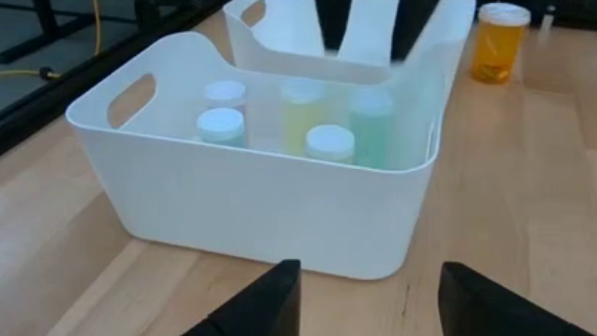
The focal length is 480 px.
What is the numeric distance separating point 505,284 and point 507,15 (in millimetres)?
282

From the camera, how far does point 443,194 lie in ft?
1.07

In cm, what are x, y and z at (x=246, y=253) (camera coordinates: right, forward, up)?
(-2.9, 27.2, -4.9)

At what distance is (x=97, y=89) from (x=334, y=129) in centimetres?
13.4

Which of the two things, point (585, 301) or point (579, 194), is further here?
point (579, 194)

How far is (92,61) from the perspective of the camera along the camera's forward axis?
45.6cm

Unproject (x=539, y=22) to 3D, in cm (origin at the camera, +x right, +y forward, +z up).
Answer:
(30.6, 60.1, 18.4)

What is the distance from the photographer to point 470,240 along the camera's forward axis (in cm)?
28.9

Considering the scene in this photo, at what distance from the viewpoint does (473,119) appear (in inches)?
16.22

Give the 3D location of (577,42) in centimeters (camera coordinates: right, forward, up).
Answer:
(33.5, 56.5, 15.1)

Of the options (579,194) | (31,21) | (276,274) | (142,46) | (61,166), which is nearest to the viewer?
(276,274)

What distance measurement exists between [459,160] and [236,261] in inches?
7.43

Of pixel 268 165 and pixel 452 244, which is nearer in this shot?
pixel 268 165

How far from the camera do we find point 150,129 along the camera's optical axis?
0.32 m

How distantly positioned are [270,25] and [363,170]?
29.8 cm

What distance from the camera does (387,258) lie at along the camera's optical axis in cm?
25.1

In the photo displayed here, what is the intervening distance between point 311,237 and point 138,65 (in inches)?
6.27

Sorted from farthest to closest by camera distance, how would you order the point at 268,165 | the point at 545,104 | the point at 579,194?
the point at 545,104, the point at 579,194, the point at 268,165

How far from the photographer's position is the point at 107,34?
265.6 centimetres

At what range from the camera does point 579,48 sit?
547 millimetres

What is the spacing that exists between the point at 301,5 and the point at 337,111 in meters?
0.20

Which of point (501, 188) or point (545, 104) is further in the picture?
point (545, 104)

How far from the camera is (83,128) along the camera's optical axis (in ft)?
0.81
